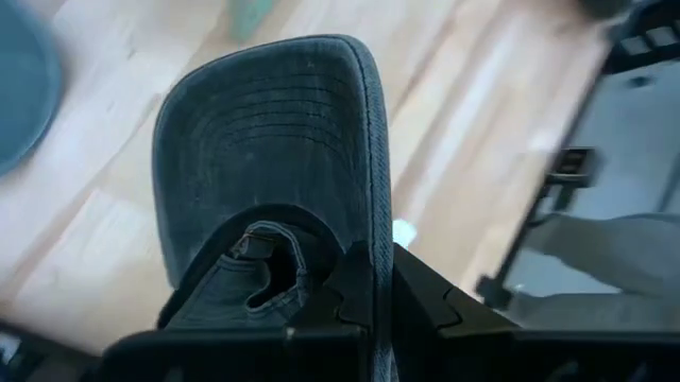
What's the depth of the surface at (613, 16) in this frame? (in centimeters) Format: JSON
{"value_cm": 48}

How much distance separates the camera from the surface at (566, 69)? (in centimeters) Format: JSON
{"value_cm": 48}

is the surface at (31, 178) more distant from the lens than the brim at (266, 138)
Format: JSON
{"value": true}

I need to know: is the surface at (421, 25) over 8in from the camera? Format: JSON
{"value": true}

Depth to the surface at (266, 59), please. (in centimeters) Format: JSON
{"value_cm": 15}

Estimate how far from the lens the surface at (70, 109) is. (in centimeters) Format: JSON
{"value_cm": 27}

